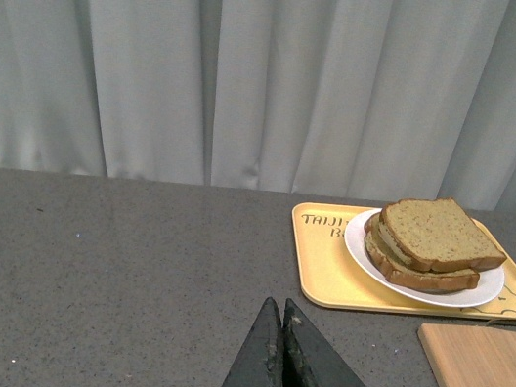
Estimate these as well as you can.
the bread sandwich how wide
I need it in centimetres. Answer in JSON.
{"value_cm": 13.7}
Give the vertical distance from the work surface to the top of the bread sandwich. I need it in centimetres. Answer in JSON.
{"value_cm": 8.2}
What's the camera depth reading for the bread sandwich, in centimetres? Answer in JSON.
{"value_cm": 47.1}
